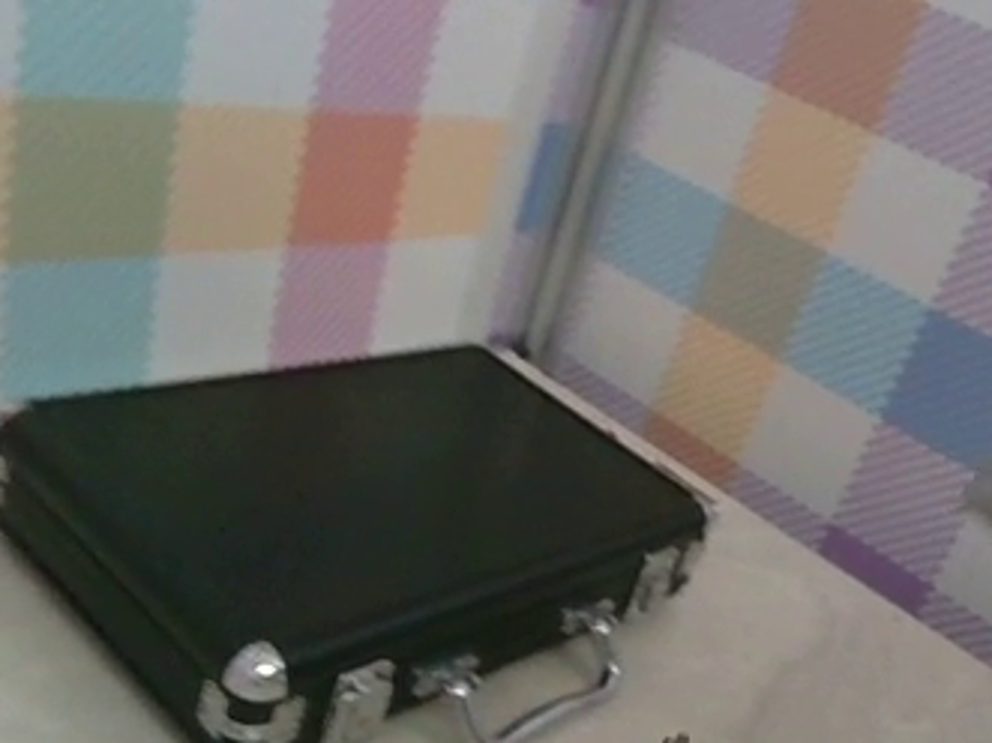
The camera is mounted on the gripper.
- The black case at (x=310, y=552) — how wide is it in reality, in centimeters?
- 31.0 cm
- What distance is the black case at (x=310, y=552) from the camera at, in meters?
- 0.491 m
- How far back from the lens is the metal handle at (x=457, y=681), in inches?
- 20.0 in
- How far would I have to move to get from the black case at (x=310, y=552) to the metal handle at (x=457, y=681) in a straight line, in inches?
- 3.3 in
